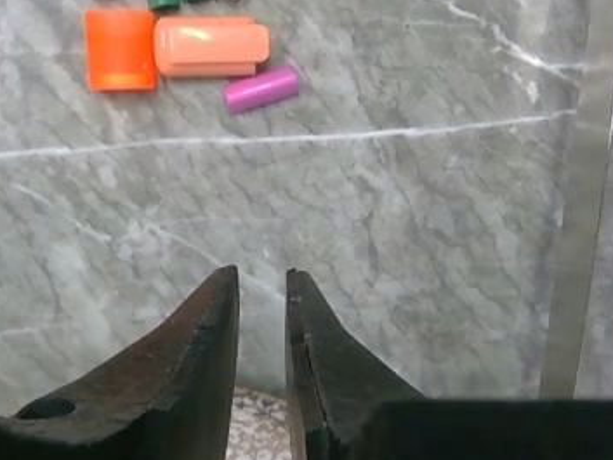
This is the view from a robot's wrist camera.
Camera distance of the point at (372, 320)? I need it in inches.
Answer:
12.2 in.
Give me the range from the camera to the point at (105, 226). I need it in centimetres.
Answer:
28.7 cm.
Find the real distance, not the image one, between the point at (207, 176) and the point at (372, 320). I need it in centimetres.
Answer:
9.8 cm.
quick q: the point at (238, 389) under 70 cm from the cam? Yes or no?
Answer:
Yes.
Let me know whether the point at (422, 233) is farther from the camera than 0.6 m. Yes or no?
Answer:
No.
